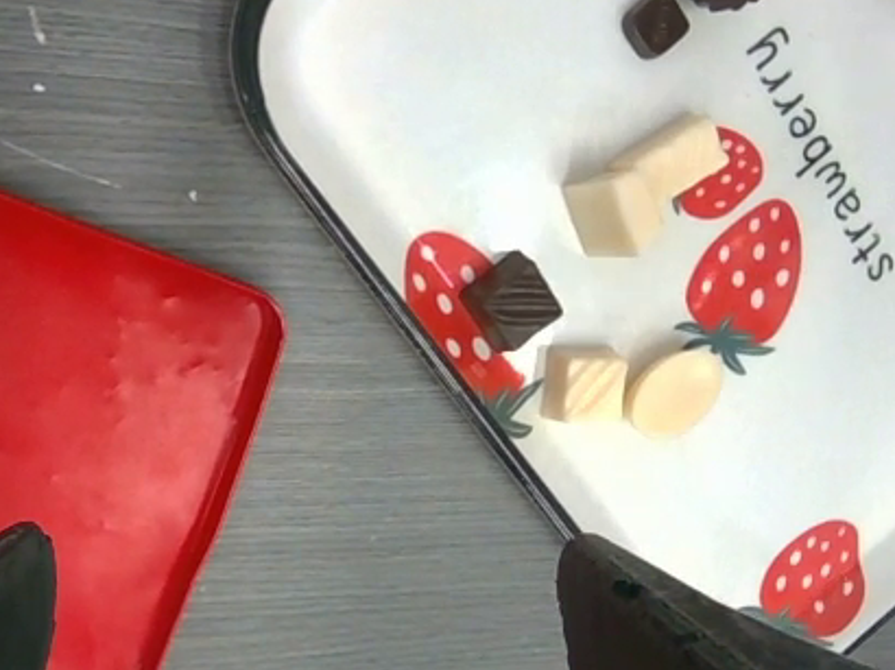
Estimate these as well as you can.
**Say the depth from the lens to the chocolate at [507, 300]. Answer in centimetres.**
31.7 cm

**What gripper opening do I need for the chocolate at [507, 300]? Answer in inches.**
1.0 in

